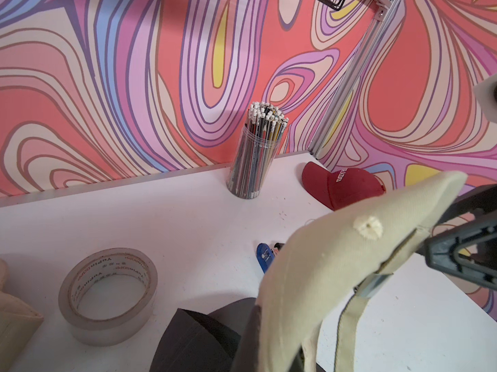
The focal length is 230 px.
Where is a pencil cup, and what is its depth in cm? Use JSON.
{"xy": [256, 151], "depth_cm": 46.3}
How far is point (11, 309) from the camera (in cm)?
19.1
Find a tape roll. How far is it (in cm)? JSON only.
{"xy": [110, 262], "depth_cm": 30.3}
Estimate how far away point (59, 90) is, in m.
0.33
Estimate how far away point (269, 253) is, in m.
0.42
